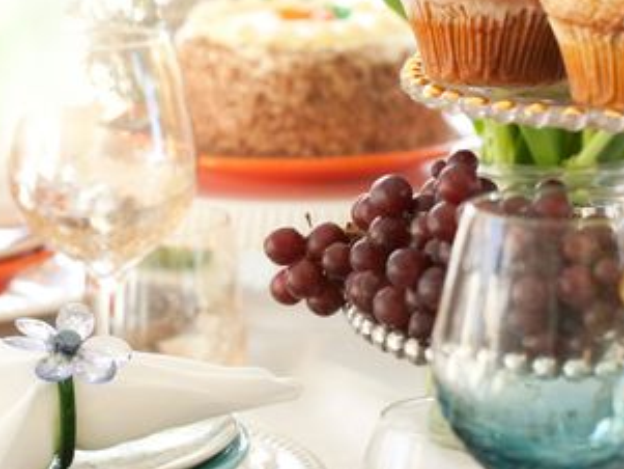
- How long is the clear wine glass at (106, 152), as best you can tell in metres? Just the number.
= 0.21
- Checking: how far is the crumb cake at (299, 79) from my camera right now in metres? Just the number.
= 2.65
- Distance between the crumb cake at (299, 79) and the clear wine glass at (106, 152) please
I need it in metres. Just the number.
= 0.58
